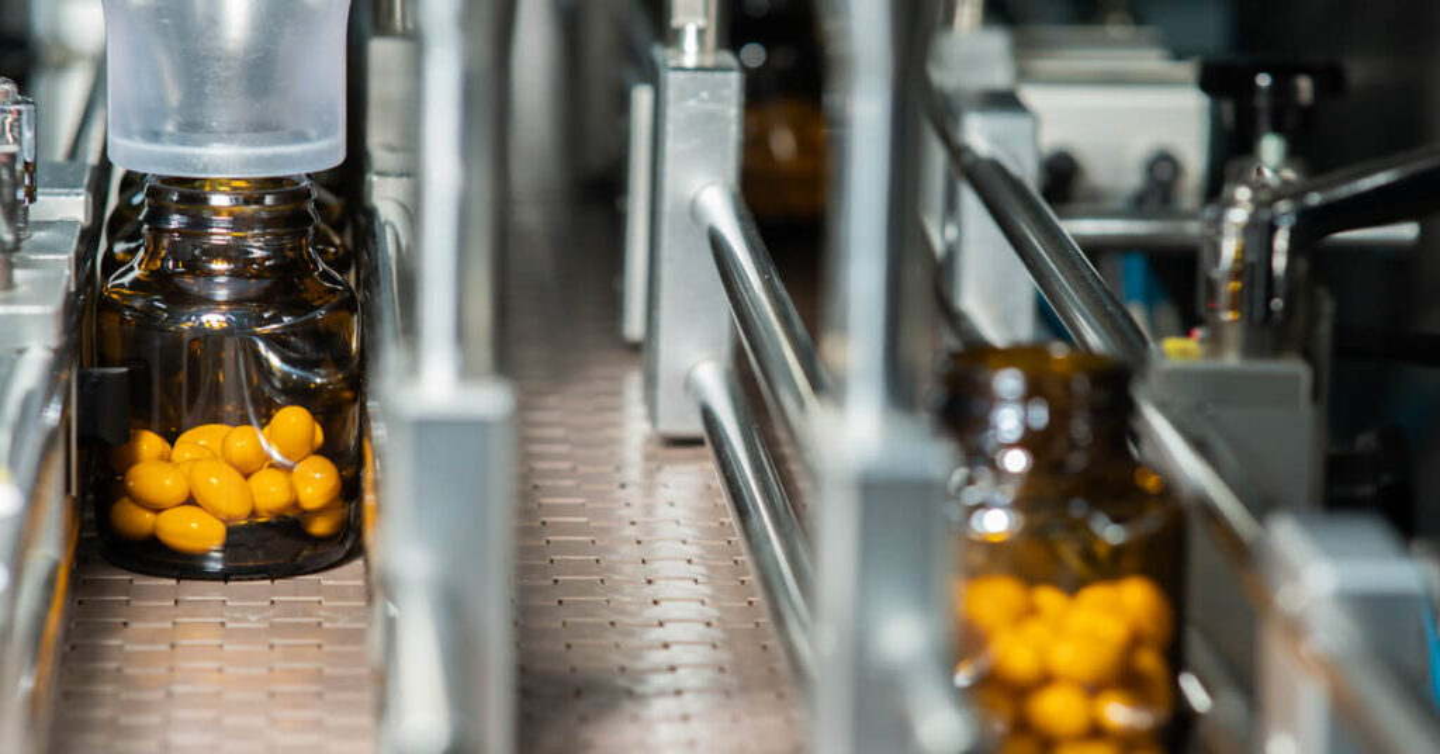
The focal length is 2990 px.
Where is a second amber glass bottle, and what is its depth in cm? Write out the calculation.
Location: (231, 388)
Edges: (231, 180), (234, 576)
Apparent span = √((234 − 231)² + (576 − 180)²) = 396 px
Physical span ≈ 9.2 cm
Depth = focal length × physical span ÷ apparent span = 2990 × 9.2 ÷ 396 = 69.5 cm
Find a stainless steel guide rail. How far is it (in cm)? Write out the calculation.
Location: (1044, 248)
Edges: (926, 87), (1139, 363)
Apparent span = √((1139 − 926)² + (363 − 87)²) = 349 px
Physical span ≈ 8.3 cm
Depth = focal length × physical span ÷ apparent span = 2990 × 8.3 ÷ 349 = 71.1 cm
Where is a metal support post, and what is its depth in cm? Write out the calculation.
Location: (679, 235)
Edges: (671, 438), (701, 51)
Apparent span = √((701 − 671)² + (438 − 51)²) = 388 px
Physical span ≈ 11.0 cm
Depth = focal length × physical span ÷ apparent span = 2990 × 11.0 ÷ 388 = 84.8 cm
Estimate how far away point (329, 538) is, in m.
0.714
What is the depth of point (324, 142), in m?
0.707
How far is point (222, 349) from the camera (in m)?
0.693
